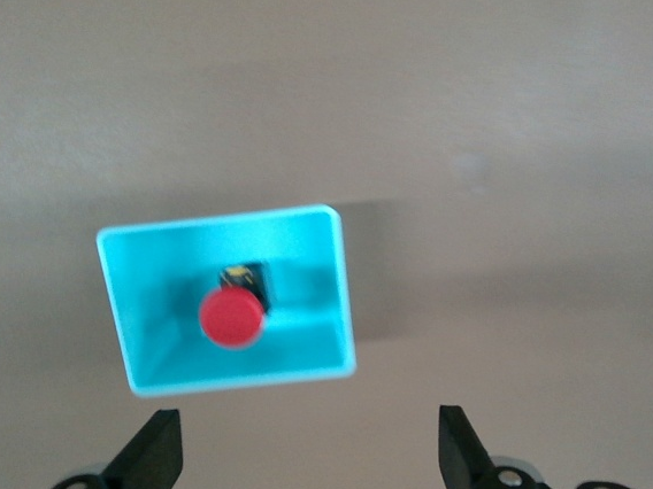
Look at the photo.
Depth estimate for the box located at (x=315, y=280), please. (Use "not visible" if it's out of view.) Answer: 0.340m
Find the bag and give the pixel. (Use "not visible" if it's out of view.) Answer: not visible
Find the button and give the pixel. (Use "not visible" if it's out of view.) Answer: (x=232, y=316)
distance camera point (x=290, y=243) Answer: 0.334m
